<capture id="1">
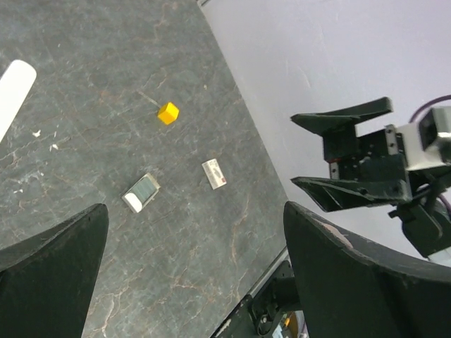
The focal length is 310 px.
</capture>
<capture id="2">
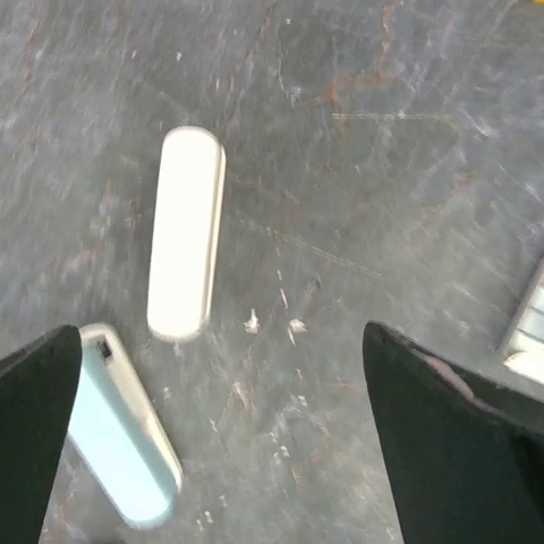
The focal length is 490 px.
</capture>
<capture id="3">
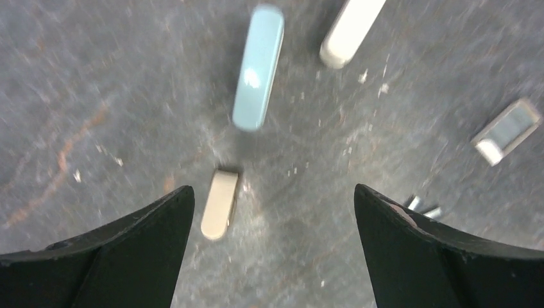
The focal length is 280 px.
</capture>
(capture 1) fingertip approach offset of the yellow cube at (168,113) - 33.6cm
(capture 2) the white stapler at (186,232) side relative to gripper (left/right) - left
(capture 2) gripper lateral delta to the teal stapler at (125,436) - left by 4.8cm
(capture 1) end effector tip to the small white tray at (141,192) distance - 29.9cm
